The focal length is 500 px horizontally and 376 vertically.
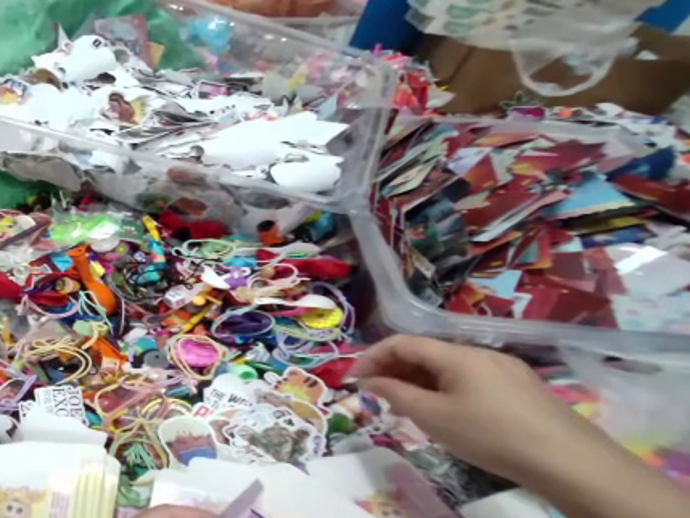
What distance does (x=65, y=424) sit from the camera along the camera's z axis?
319 millimetres

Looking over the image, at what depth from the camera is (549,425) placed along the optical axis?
0.282m

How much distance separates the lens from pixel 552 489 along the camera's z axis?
10.75 inches

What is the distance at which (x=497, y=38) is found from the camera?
1.088 meters

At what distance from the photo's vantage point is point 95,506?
26.5 centimetres

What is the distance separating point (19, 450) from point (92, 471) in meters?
0.051

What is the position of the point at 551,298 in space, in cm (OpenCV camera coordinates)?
(14.0, 4.3, 50.7)

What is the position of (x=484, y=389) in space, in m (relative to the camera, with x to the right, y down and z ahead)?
(0.059, 0.083, 0.293)

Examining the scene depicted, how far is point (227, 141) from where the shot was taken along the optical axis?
0.505 meters

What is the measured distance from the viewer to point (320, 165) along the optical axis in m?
0.519

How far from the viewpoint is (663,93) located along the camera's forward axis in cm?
121.1

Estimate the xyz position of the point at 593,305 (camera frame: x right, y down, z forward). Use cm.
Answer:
(16.4, 4.9, 50.8)

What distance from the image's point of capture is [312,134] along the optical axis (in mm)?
560
